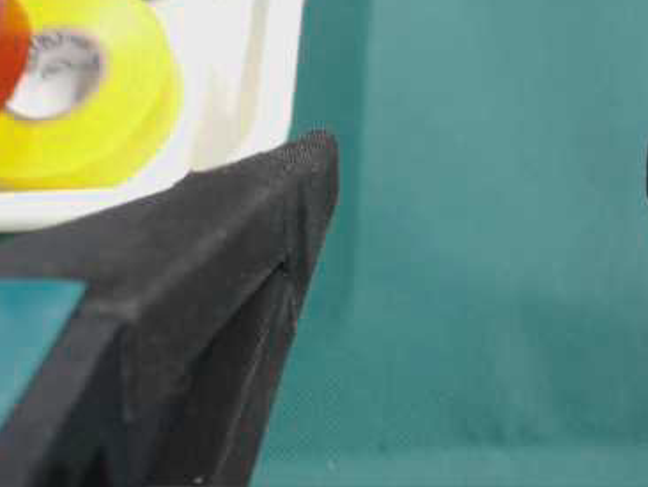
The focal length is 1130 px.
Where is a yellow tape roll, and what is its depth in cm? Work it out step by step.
Location: (91, 112)
Edge pixels: (27, 73), (169, 133)
Apparent size = √((169 − 27)² + (133 − 73)²) = 154 px
Real size ≈ 5.1 cm
Distance from the camera = focal length × real size ÷ apparent size = 1130 × 5.1 ÷ 154 = 37.4 cm
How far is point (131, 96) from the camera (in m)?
0.346
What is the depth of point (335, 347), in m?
0.317
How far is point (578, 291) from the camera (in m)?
0.320
